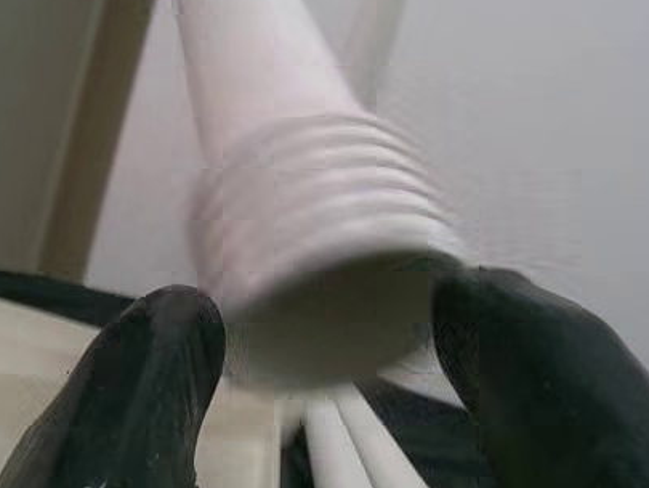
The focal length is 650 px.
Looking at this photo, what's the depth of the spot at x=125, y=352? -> about 7 centimetres
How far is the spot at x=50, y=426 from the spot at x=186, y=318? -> about 2 centimetres
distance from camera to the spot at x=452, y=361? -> about 9 centimetres
